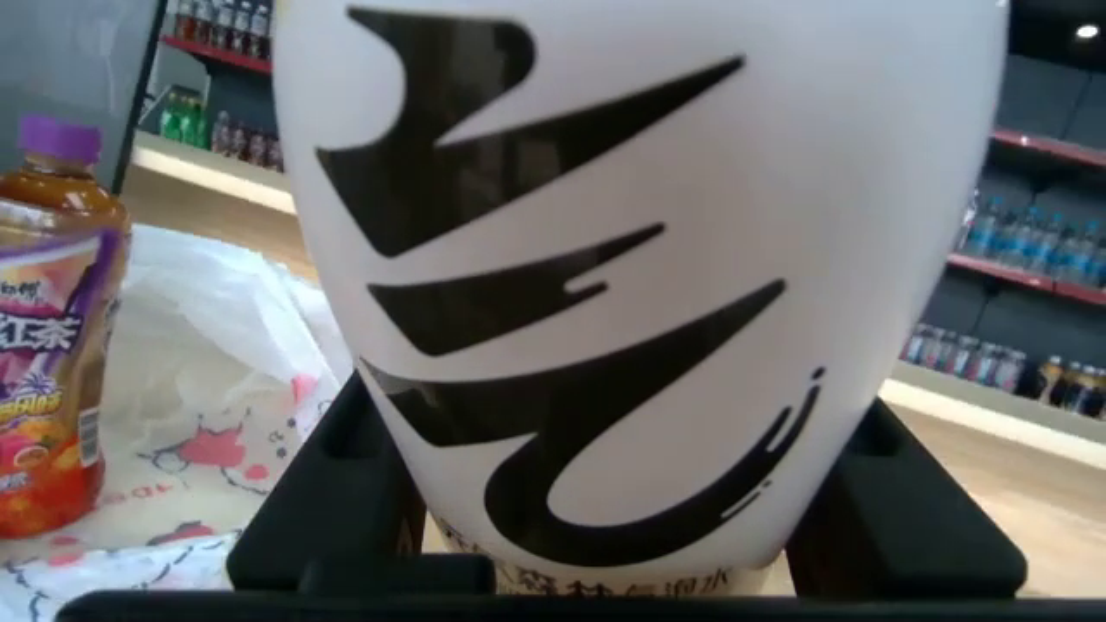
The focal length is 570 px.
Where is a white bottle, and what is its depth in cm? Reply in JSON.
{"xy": [640, 260], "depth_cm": 5.1}
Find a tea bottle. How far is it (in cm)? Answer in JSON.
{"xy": [49, 346], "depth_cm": 28.4}
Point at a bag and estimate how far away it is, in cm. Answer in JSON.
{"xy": [206, 415], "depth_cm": 42.5}
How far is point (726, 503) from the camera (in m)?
0.069
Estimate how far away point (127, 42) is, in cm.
55.0
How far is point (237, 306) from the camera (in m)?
0.414
